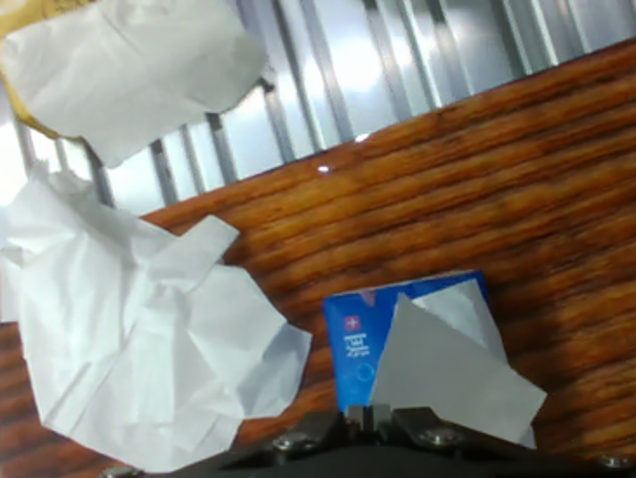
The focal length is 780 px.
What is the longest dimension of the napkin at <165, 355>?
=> 19.8 cm
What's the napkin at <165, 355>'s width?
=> 13.5 cm
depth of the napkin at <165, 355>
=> 44.9 cm
